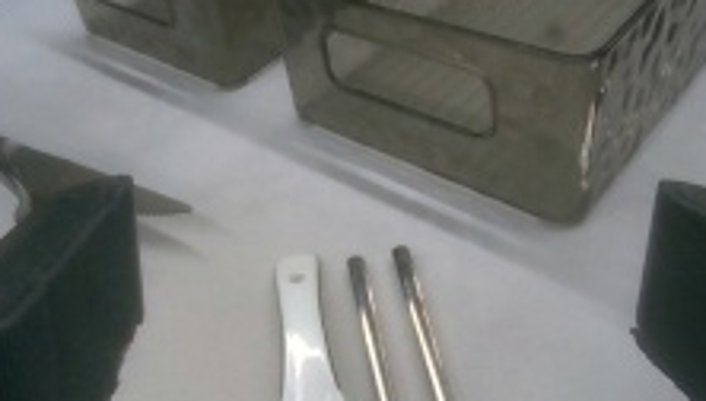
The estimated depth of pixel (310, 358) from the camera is 22.4 cm.
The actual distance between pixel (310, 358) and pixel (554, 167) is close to 11.0 cm.
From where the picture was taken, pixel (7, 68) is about 42.6 cm away.
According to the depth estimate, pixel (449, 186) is 29.5 cm from the camera.
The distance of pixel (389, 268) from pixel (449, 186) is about 5.1 cm.
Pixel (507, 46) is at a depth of 23.0 cm.
